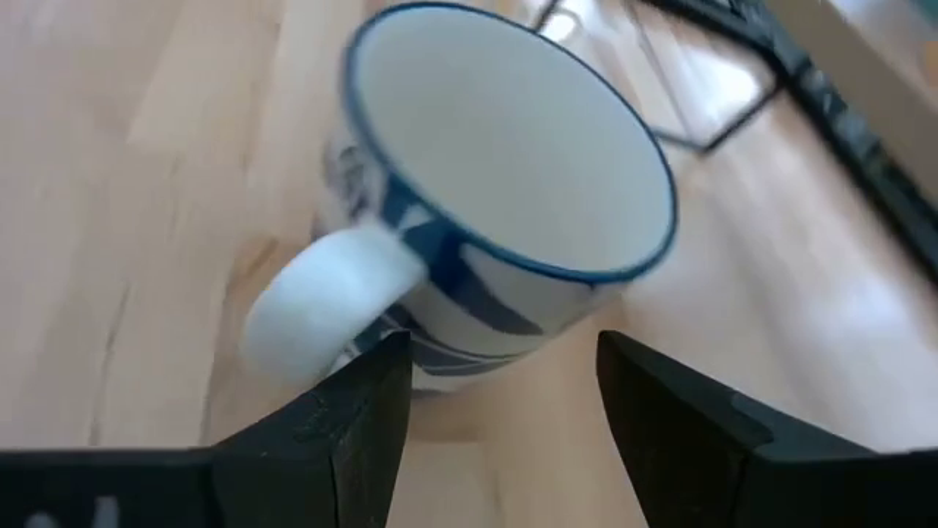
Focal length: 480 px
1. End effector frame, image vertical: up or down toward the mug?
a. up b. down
a
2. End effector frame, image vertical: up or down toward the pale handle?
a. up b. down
a
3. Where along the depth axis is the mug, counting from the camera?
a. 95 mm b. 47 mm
a
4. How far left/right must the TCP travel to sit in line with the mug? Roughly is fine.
7 mm left
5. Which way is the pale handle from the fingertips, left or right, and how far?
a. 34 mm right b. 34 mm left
b
